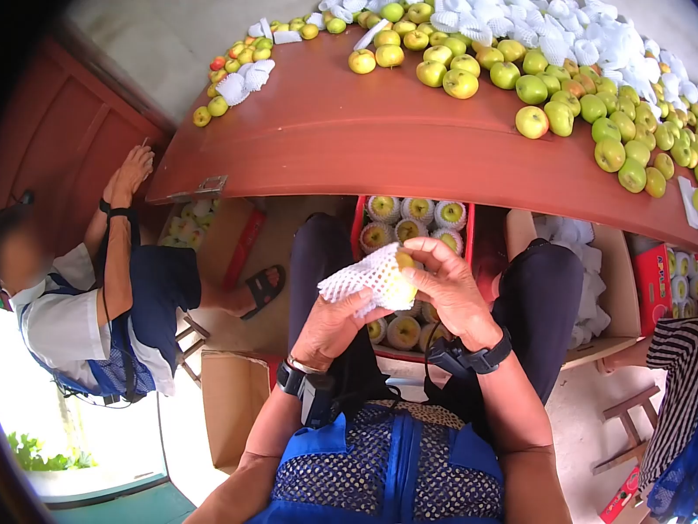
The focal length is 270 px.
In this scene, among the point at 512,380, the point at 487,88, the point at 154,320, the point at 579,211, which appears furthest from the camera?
the point at 154,320

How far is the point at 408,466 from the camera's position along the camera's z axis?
0.630ft

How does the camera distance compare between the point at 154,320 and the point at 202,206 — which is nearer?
the point at 154,320

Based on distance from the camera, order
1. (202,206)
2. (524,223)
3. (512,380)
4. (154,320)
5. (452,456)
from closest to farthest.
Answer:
(452,456)
(512,380)
(524,223)
(154,320)
(202,206)

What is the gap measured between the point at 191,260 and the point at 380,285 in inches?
22.21

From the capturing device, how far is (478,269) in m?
0.685

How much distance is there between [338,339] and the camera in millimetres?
307

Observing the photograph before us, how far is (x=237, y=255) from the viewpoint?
2.909 ft

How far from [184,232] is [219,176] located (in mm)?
335

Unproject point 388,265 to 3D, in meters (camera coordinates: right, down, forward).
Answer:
(0.043, 0.003, 0.296)

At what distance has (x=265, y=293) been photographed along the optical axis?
35.29 inches

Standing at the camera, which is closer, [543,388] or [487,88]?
[543,388]

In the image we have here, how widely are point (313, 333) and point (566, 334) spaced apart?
0.322 metres

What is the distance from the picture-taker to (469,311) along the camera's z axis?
258mm

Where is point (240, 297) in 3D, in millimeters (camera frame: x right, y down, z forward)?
(-374, 119, 865)

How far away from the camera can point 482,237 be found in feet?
2.303

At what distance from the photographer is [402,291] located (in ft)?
0.979

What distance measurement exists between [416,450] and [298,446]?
12.9 cm

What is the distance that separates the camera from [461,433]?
22.7cm

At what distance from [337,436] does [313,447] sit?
30mm

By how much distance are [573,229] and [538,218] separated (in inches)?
4.55

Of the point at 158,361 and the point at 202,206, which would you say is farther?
the point at 202,206

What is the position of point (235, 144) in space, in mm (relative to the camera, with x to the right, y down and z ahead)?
(-289, -291, 583)
